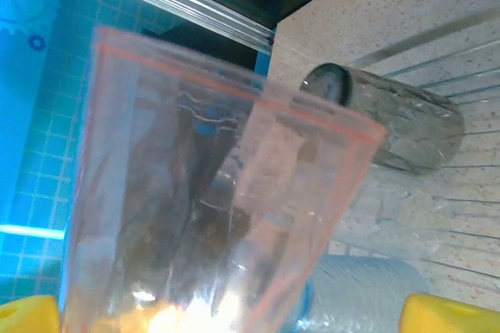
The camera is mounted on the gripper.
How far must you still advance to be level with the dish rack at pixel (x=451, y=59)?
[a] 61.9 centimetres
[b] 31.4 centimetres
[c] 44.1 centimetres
b
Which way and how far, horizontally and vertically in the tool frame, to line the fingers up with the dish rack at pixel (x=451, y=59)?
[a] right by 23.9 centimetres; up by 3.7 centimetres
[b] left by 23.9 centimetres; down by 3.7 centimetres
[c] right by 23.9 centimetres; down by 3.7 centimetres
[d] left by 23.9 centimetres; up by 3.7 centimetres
a
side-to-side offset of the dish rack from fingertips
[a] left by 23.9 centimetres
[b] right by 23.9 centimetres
b
